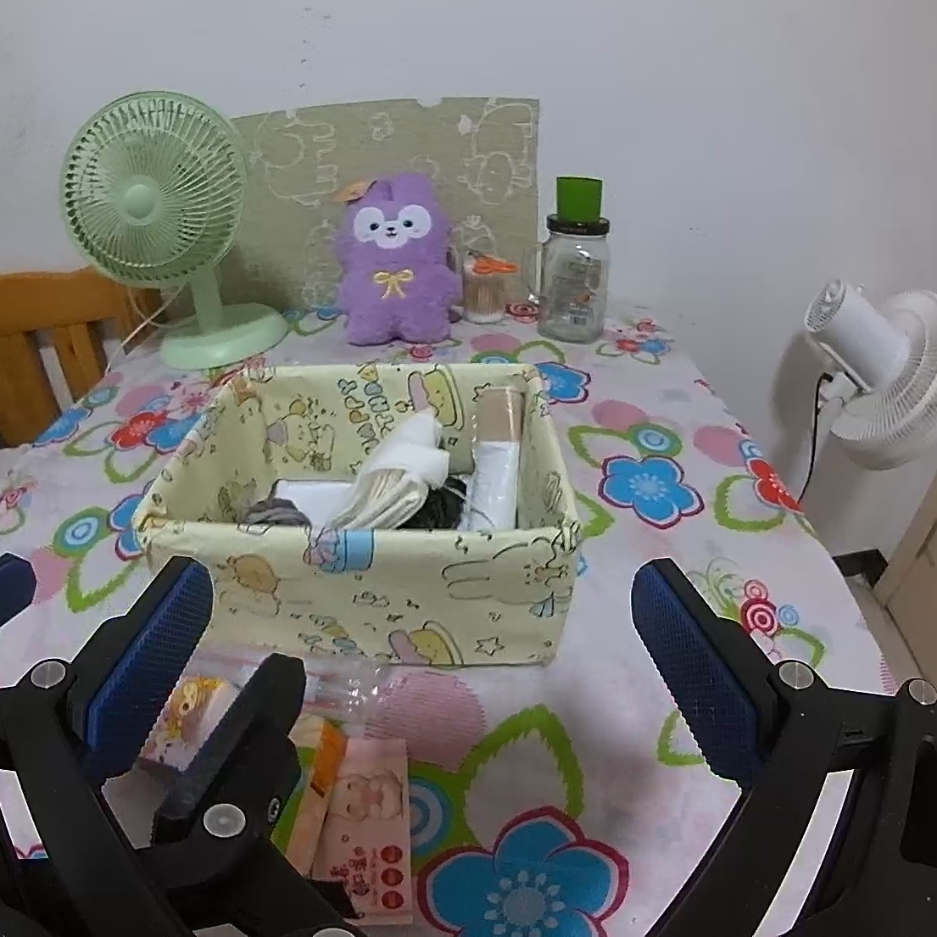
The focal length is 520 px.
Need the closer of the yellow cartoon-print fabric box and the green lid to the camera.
the yellow cartoon-print fabric box
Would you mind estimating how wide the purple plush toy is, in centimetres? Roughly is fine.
12 cm
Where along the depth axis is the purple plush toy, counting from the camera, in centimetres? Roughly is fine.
56 cm
